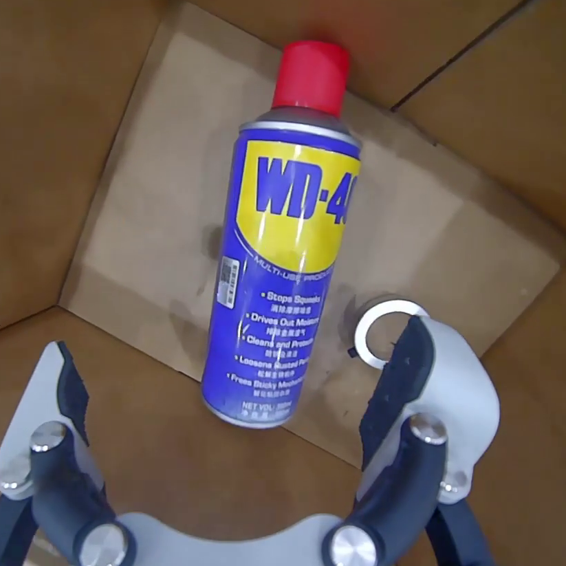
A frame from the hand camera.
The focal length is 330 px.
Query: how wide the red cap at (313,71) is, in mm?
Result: Around 32 millimeters
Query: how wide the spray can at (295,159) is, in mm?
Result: Around 58 millimeters
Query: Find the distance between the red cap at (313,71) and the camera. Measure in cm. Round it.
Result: Around 15 centimeters
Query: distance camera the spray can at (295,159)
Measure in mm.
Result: Around 138 millimeters
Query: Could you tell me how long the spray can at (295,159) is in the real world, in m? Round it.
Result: Around 0.20 meters
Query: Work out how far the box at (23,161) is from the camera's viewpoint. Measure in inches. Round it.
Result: Around 6 inches
